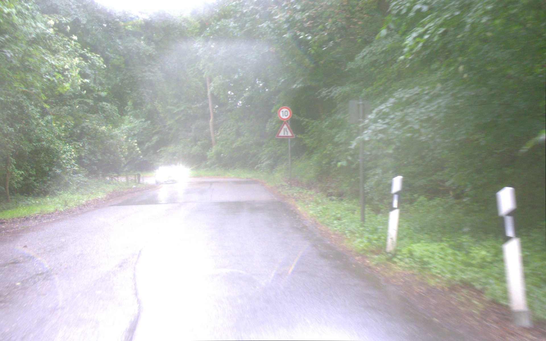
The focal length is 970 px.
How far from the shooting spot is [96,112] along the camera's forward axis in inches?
2176

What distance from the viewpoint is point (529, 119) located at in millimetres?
17996

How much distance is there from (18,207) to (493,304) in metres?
23.6

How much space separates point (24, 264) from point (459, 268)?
20.8 feet

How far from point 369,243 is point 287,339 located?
7.29m

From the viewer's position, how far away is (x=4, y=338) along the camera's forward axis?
8158mm

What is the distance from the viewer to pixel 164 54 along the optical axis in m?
66.5

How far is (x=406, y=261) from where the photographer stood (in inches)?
512

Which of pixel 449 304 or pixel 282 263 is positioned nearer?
pixel 449 304

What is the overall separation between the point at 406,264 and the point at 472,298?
8.95 ft

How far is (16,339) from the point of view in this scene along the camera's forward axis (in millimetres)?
8002

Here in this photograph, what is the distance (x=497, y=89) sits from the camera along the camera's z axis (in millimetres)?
17644

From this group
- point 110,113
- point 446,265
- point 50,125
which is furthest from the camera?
point 110,113

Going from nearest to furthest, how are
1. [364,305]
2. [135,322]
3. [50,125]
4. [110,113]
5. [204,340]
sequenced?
[204,340], [135,322], [364,305], [50,125], [110,113]

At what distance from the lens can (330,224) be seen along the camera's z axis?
69.3ft

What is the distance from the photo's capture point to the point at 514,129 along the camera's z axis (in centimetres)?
1726

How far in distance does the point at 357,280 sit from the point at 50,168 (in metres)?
29.0

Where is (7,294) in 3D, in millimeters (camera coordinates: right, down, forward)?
(-2954, 1416, 10925)

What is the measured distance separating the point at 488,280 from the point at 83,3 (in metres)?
31.7

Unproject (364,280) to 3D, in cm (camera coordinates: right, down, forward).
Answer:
(115, 139, 1199)

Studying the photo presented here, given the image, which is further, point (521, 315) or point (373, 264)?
point (373, 264)

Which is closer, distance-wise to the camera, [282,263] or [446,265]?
[446,265]

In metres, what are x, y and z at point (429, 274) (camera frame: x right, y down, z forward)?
(1.90, 1.28, 11.66)
